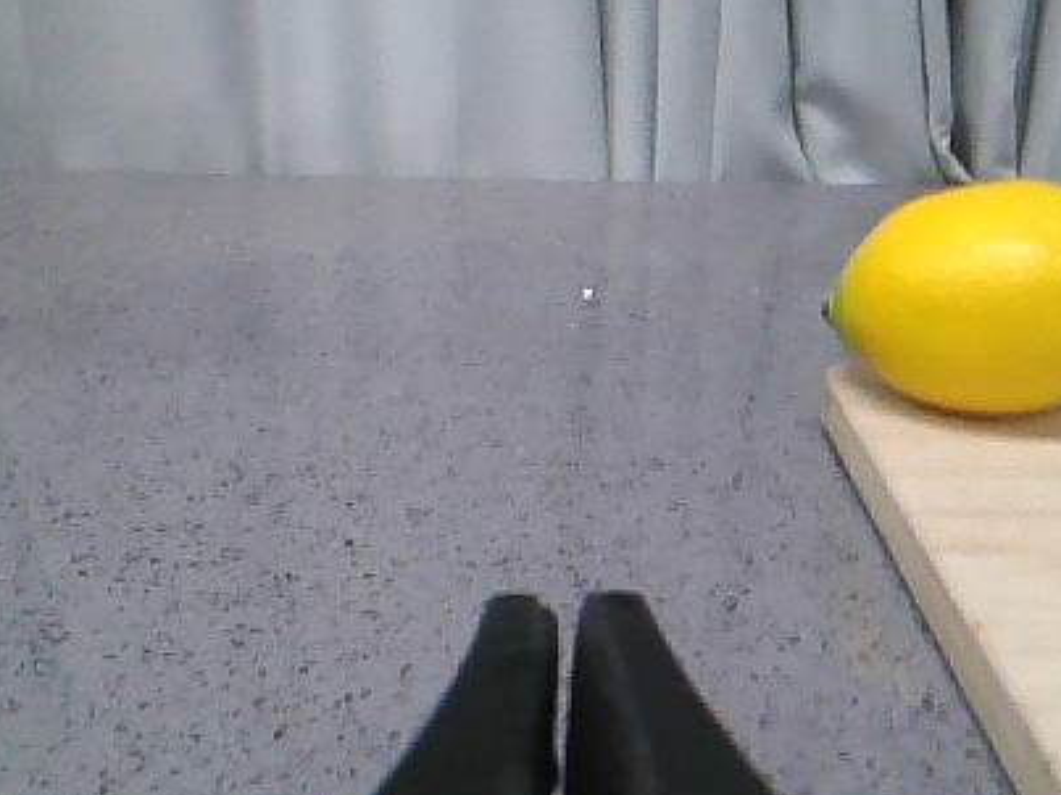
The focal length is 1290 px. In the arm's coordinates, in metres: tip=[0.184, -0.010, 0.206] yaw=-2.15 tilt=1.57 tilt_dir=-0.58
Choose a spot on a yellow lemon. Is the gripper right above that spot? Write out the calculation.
Yellow lemon: at (996, 298)
Going straight down, the gripper lands: below the picture
Offset right in the picture: about 0.121 m
Offset up in the picture: about 0.231 m
Picture right, in the arm's axes = (cos(yaw), sin(yaw)) = (cos(-2.15), sin(-2.15)) = (-0.547, -0.837)
Picture up, in the arm's axes = (-sin(yaw), cos(yaw)) = (0.837, -0.547)
Move = offset right * picture right + offset up * picture up = 0.121 * (-0.547, -0.837) + 0.231 * (0.837, -0.547) = (0.127, -0.228) m
New position = tip + move = (0.184, -0.010) + (0.127, -0.228) = (0.311, -0.238) m
Distance to move = sqrt(0.127^2 + (-0.228)^2) = 0.261 m
Lined up (within 0.02 m)? 0.261 >= 0.02, so no
